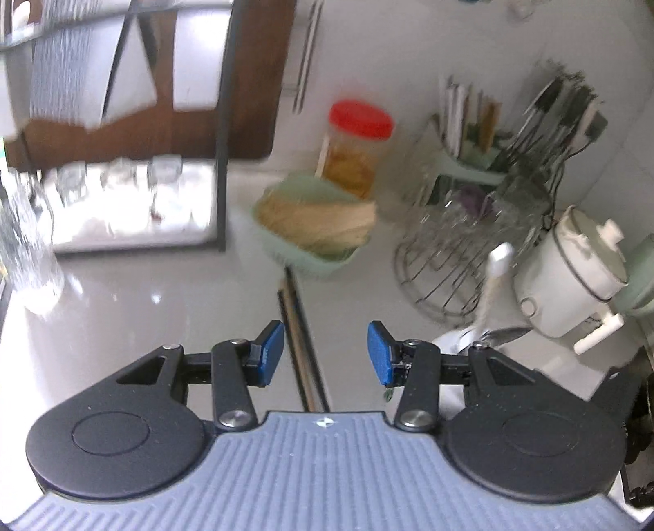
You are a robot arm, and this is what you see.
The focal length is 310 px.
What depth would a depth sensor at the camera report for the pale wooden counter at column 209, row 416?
not in frame

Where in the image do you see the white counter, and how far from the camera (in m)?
column 164, row 311, 0.31 m

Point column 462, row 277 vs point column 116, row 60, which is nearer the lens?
point column 116, row 60

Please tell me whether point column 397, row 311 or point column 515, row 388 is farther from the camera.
point column 397, row 311

